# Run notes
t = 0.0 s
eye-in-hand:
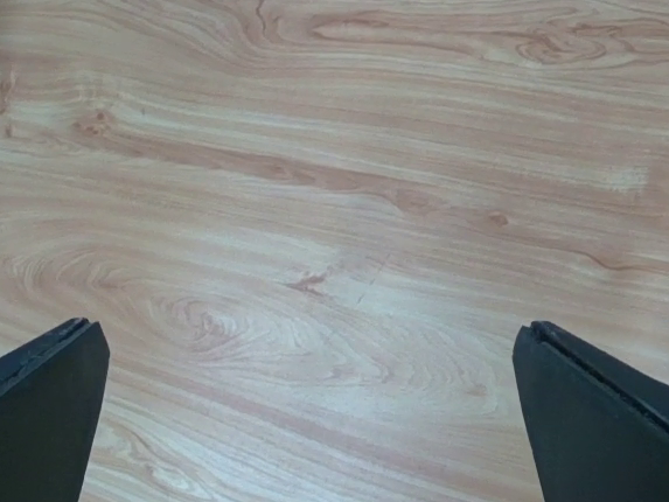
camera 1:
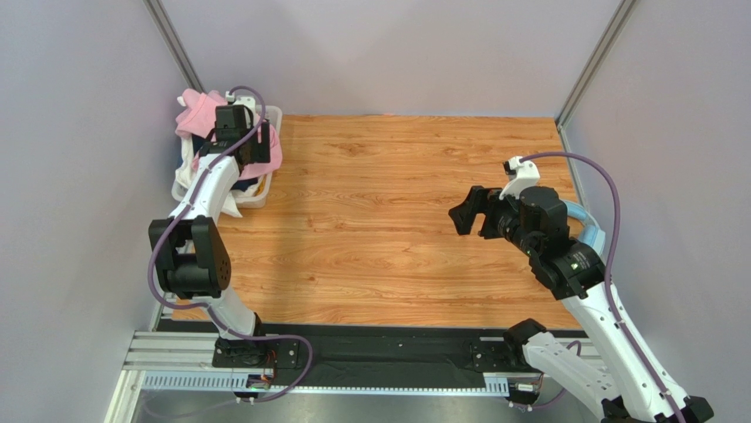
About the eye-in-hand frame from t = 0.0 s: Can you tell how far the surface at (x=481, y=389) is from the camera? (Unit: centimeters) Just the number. 38.9
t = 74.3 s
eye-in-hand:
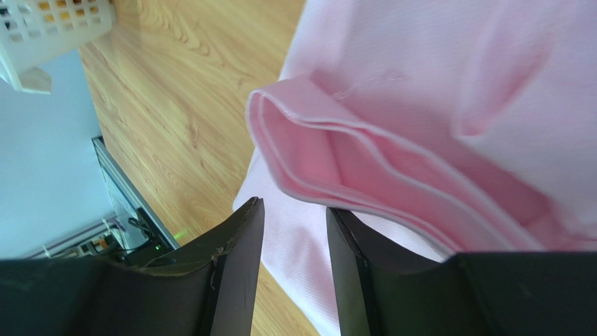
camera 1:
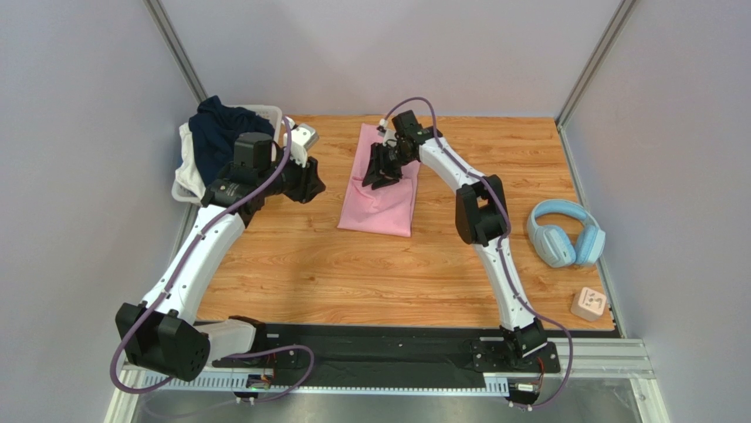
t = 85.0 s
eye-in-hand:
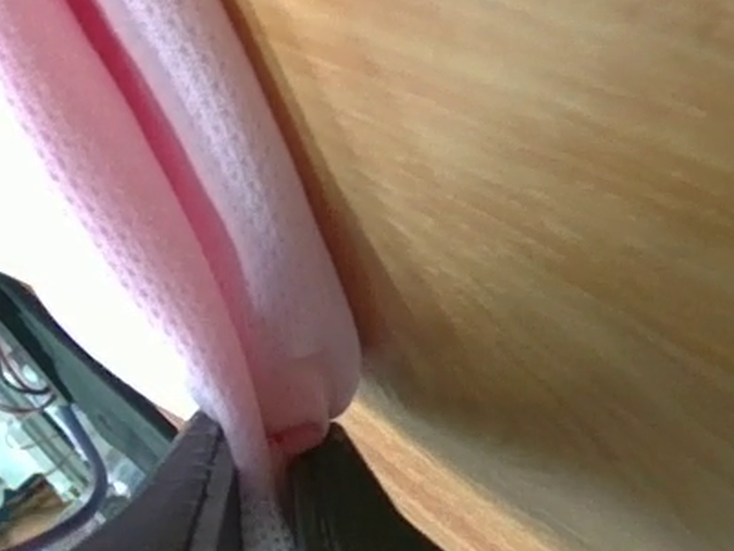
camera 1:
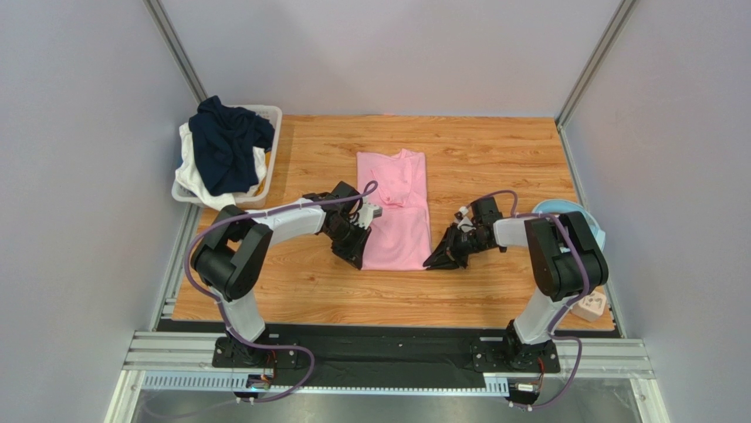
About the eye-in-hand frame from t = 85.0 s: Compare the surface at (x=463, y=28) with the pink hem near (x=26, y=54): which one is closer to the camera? surface at (x=463, y=28)
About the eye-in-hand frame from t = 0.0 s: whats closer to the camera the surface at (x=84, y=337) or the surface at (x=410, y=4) surface at (x=84, y=337)
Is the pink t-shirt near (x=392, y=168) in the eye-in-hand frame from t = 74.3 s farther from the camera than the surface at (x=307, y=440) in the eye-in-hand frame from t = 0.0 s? no
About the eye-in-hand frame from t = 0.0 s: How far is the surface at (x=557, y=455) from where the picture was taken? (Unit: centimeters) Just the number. 12.4
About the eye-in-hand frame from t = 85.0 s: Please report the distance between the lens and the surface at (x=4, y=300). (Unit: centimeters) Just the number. 51.6
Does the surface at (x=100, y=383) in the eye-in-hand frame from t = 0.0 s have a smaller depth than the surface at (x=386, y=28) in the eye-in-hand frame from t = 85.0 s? no
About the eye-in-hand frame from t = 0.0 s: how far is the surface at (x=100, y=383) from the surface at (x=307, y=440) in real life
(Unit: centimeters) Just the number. 27.8
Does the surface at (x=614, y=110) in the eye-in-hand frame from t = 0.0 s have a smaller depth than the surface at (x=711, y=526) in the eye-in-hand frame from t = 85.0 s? no
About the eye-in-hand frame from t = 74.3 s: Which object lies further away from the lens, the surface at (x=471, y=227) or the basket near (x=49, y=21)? basket near (x=49, y=21)
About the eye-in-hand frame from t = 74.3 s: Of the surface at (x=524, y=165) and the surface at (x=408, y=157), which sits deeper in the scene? surface at (x=408, y=157)
